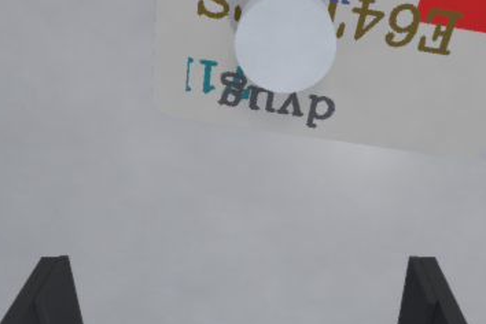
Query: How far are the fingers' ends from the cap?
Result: Around 0.180 metres to the cap.
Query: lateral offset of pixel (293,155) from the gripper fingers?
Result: Maybe 0.026 metres to the right.
